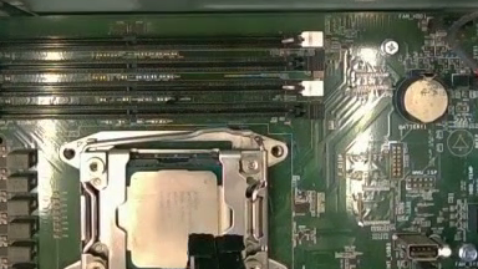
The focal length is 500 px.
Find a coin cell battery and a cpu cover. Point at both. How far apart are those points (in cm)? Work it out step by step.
Coin cell battery: pixel (423, 96), depth ≈ 22.0 cm
Cpu cover: pixel (100, 201), depth ≈ 21.8 cm
Offset across the image ≈ 15.1 cm
Depth offset = 22.0 - 21.8 = 0.2 cm
Distance = sqrt(offset across the image^2 + depth offset^2) = sqrt(15.1^2 + 0.2^2) = 15.1 cm
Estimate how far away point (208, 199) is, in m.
0.22
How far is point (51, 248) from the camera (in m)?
0.22
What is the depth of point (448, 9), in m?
0.21
